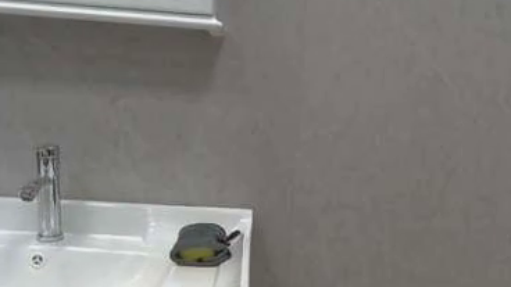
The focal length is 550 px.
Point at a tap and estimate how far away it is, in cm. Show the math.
Position in the image: (42, 189)
Opposite edges: (37, 147), (42, 241)
Size in pixels = sqrt((42 - 37)^2 + (241 - 147)^2) = 94 px
Actual size: about 18.3 cm
Depth = focal length * actual size / size in pixels = 550 * 18.3 / 94 = 107.1 cm
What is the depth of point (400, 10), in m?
1.068
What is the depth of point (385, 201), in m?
1.144
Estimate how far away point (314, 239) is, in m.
1.164
